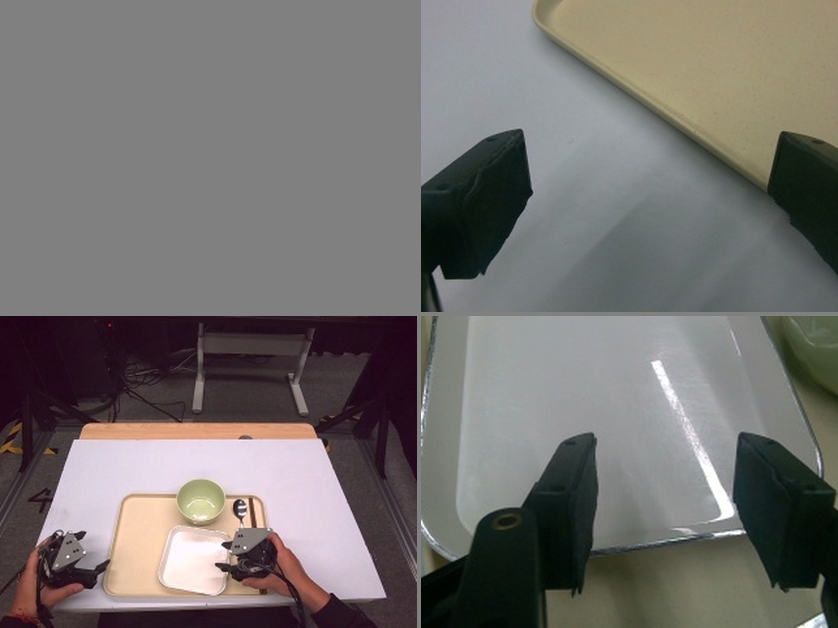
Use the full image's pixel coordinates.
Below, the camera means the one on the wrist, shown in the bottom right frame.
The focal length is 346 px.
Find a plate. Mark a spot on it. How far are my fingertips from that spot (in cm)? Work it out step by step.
Where the fingertips would meet: pixel (663, 457), depth ≈ 11.2 cm
Plate: pixel (594, 383), depth ≈ 16.5 cm
Forward = object depth - fingertip depth = 16.5 - 11.2 = 5.3 cm
Right of the fingertips ≈ -2.9 cm
Down from the fingertips ≈ -3.3 cm
Distance = √(forward² + right² + down²) = √(5.3² + (-2.9)² + (-3.3)²) = 6.9 cm
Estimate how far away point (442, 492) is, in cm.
13.4
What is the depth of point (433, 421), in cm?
14.5
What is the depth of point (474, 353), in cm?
16.5
